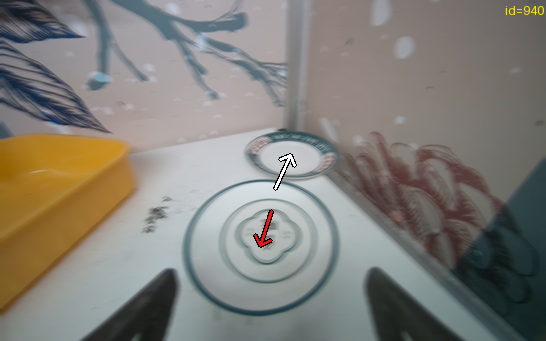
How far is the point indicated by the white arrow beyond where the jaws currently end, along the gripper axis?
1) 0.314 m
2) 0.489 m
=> 1
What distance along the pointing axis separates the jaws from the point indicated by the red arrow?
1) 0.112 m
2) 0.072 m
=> 1
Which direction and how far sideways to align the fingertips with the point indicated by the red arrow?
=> Left by 0.013 m.
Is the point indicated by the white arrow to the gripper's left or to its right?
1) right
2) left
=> 1
